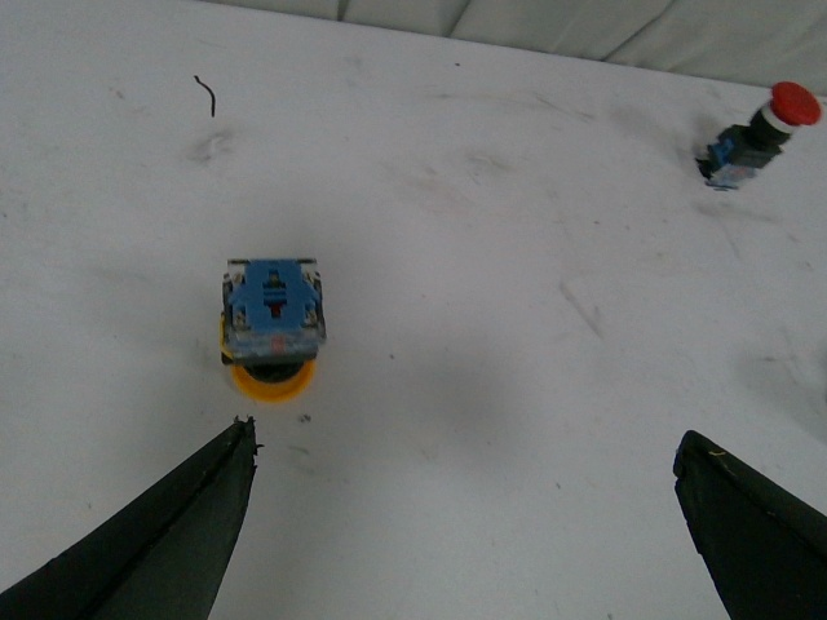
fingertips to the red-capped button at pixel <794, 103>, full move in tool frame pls right by 249 millimetres; up by 22 millimetres; forward by 294 millimetres
